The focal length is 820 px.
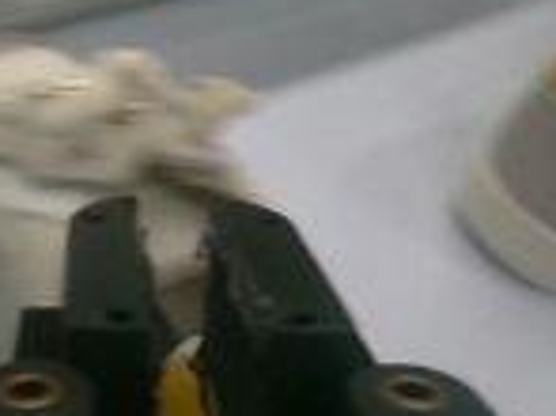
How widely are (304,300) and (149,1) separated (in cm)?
26.1

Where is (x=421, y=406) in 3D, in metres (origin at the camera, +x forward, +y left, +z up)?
(0.076, -0.013, -0.018)

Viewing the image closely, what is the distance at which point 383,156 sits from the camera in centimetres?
30.8

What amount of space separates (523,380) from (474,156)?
76 millimetres

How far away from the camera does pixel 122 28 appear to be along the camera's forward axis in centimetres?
31.3

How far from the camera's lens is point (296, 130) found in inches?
11.91

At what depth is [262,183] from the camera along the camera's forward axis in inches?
10.90

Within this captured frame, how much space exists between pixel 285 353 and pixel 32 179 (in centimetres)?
10.6

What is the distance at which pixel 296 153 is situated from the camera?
294 millimetres

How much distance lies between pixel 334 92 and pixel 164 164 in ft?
0.532

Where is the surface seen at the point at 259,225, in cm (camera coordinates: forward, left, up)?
(11.1, 0.3, -0.2)

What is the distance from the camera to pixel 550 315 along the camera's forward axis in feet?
0.908

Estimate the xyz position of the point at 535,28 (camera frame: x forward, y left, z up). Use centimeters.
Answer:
(40.9, -11.3, 8.0)

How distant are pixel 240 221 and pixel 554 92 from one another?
0.177 metres

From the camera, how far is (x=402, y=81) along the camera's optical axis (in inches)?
13.58

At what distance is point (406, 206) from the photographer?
29.2 cm

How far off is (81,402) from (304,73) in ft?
0.879

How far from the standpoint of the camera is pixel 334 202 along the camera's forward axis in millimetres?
282
